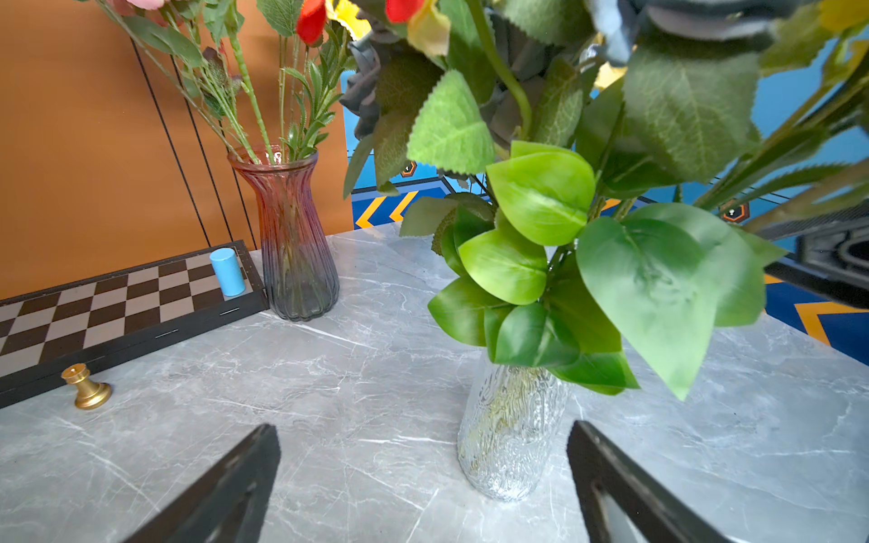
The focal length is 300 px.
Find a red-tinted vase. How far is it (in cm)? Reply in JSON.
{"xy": [300, 272], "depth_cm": 41.2}
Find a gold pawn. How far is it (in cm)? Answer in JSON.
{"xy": [95, 392], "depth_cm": 33.1}
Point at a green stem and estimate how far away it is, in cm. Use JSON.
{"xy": [484, 30], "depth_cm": 11.0}
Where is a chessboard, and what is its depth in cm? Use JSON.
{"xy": [97, 321], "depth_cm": 37.8}
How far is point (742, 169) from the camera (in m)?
0.114
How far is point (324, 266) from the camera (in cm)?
43.5
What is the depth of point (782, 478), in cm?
30.3
